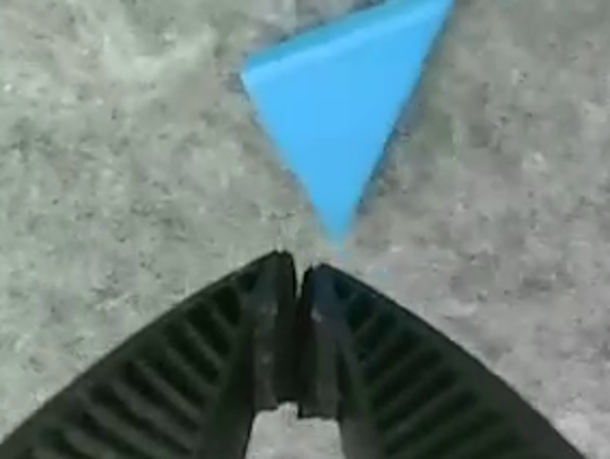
Operator: Please report the distance between the lens and the spot at pixel column 404, row 315. No need to be exact. Tell me briefly.
Robot: About 12 cm.
Operator: Please report the distance between the lens and the spot at pixel column 76, row 110. No need to be exact. Tell me briefly.
Robot: About 17 cm.
Operator: Please report the distance between the lens and the spot at pixel column 242, row 184. No need to be exact. Tell me briefly.
Robot: About 17 cm.
Operator: Please report the distance between the lens and the spot at pixel column 438, row 61. No need to be exact. Tell me briefly.
Robot: About 16 cm.
Operator: Please report the distance between the lens and the spot at pixel column 527, row 156. No need to be exact. Tell me briefly.
Robot: About 16 cm.
Operator: Please report the distance between the lens and the spot at pixel column 578, row 126. No need to be exact. Tell me briefly.
Robot: About 16 cm.
Operator: What's the depth of the spot at pixel column 580, row 37 in this frame? No need to be exact. Tell me briefly.
Robot: The spot at pixel column 580, row 37 sits about 15 cm away.
